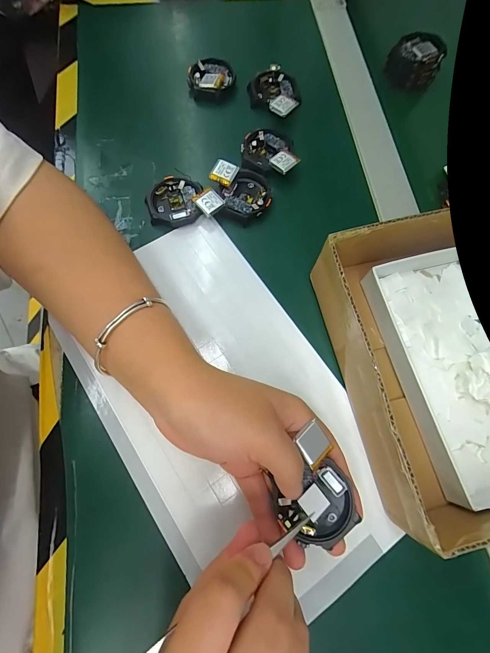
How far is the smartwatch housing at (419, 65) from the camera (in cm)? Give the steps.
Endpoints: (387, 57), (445, 57)
Actual size: about 6.6 cm
Size in the image = 445 - 387 = 58 px
Focal length: about 310 px
Depth = focal length * actual size / size in the image = 310 * 6.6 / 58 = 35.3 cm
